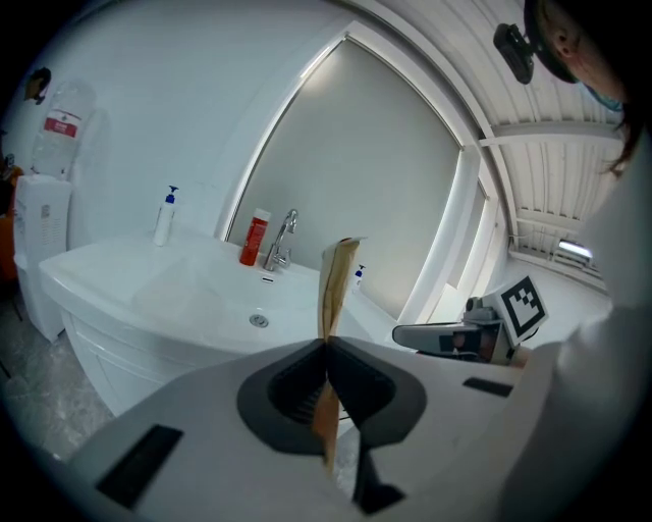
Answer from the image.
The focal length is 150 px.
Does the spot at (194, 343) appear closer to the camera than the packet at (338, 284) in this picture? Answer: no
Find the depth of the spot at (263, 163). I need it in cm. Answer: 65
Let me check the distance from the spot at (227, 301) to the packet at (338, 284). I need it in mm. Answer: 525
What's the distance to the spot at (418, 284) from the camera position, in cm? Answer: 137
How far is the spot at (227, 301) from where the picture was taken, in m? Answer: 0.48
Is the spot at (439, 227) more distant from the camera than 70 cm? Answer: yes
